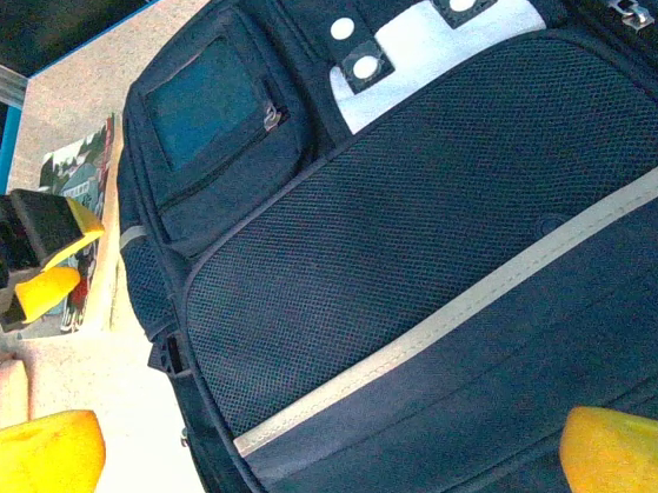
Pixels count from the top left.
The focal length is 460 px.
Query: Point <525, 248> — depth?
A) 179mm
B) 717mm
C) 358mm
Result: A
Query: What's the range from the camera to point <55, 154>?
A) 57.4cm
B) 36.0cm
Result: A
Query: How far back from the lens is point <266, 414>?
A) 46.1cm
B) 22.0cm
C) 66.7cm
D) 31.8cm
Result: B
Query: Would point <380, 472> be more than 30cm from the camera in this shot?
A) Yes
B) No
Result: B
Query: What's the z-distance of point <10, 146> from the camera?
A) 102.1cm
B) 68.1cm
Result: B
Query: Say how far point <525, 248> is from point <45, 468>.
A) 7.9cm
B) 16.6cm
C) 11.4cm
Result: B
